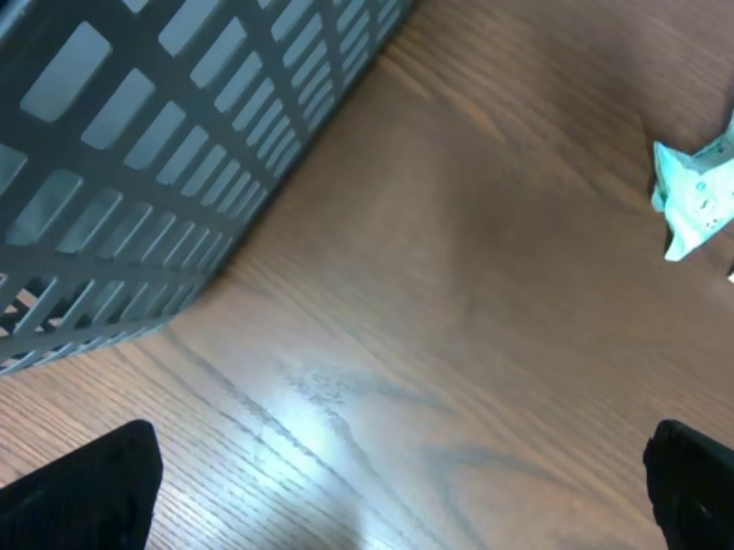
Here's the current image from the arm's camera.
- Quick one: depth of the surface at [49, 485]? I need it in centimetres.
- approximately 7.0 cm
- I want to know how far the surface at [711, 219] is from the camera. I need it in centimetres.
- approximately 30.2 cm
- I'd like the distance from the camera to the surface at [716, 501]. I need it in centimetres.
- approximately 7.3 cm
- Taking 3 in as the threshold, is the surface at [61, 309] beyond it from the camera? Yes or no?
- yes
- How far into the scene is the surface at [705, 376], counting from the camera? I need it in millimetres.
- approximately 322 mm
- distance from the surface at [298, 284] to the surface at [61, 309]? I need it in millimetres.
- approximately 172 mm
